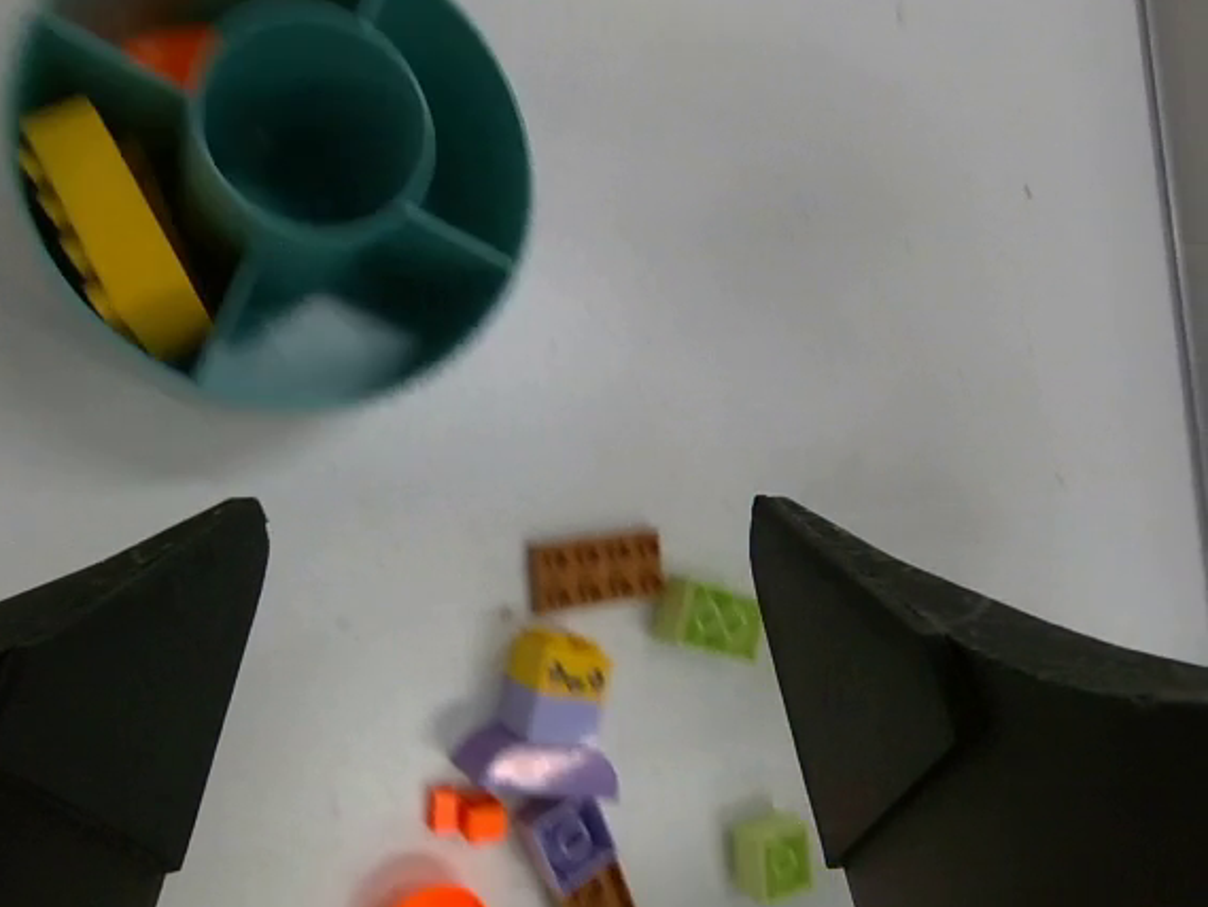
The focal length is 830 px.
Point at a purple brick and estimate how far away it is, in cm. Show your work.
Position in the image: (567, 837)
Edges: (551, 800), (587, 880)
Span in pixels = √((587 − 551)² + (880 − 800)²) = 88 px
Real span ≈ 3.8 cm
Depth = focal length × real span / span in pixels = 830 × 3.8 / 88 = 35.8 cm
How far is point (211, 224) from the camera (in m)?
0.23
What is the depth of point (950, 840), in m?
0.08
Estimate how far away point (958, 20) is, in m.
0.53
